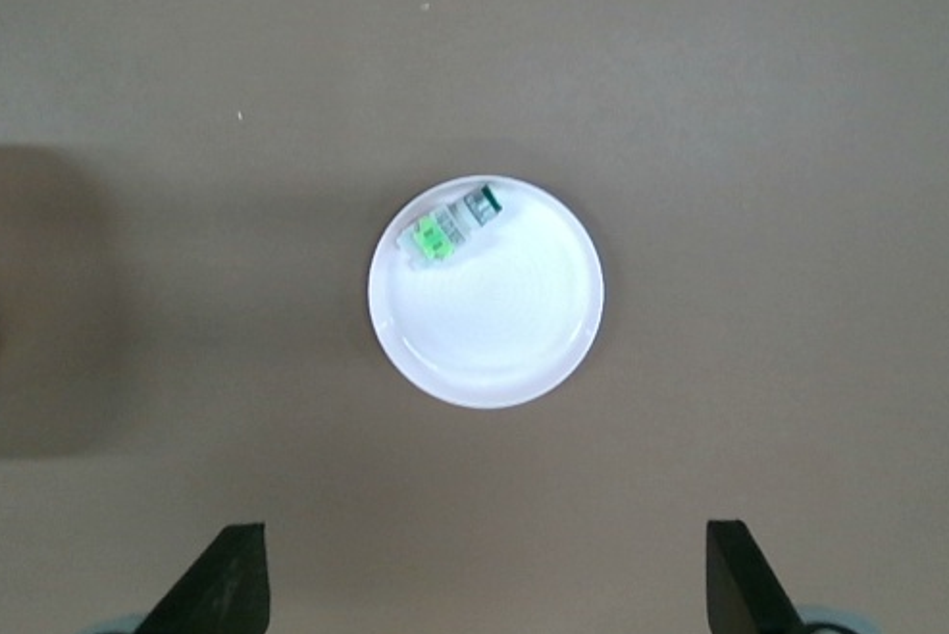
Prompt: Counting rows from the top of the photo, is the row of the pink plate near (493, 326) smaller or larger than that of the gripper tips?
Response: Smaller

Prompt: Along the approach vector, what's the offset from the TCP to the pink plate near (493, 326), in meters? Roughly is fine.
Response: 0.44 meters

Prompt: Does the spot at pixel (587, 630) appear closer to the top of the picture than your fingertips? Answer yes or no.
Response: No

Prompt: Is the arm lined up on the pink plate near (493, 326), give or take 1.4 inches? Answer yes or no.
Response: No

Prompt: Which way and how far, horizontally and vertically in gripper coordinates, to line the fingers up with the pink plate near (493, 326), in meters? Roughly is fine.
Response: Left 0.02 meters / down 0.04 meters

